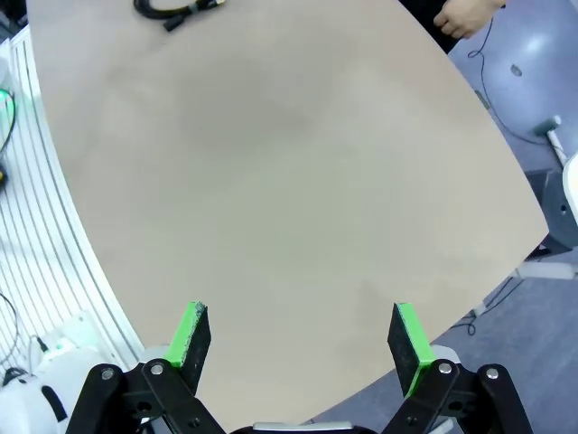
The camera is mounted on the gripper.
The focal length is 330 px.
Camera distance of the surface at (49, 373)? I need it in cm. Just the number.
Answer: 37.1
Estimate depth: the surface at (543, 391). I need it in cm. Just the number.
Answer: 124.5
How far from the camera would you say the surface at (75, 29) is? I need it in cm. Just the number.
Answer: 42.1
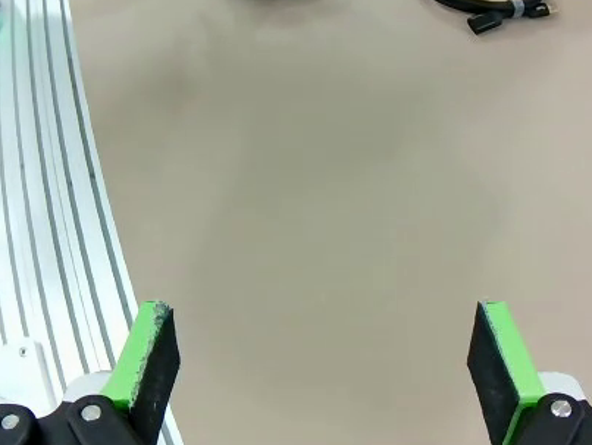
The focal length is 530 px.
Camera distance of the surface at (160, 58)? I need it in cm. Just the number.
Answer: 47.1
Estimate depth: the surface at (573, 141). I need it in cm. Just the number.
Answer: 40.9
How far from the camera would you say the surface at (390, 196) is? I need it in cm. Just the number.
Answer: 39.9
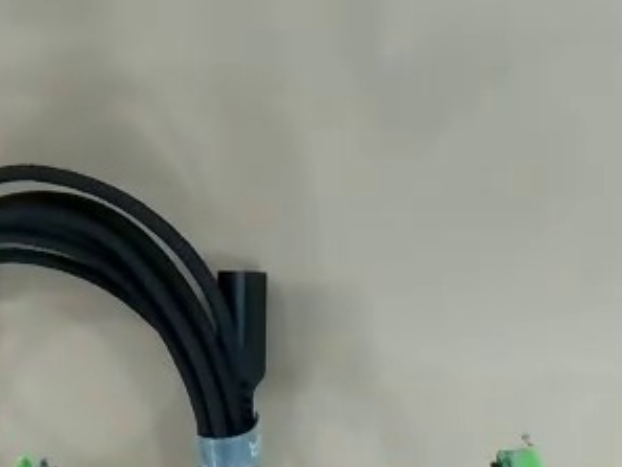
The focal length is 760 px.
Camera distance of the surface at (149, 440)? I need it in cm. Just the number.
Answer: 22.5
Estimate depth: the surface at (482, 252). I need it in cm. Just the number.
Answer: 22.7
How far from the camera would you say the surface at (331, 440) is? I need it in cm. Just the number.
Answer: 22.8
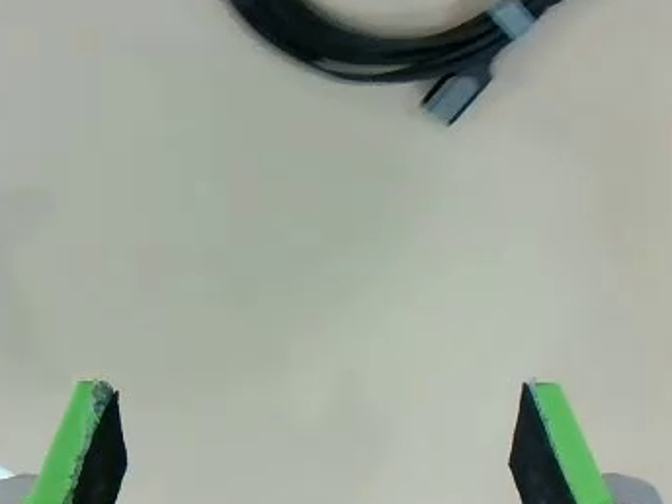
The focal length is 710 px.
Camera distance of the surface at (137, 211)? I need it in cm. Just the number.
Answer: 34.0
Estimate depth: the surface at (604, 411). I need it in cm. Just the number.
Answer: 38.5
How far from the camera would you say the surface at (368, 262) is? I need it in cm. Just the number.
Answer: 34.7
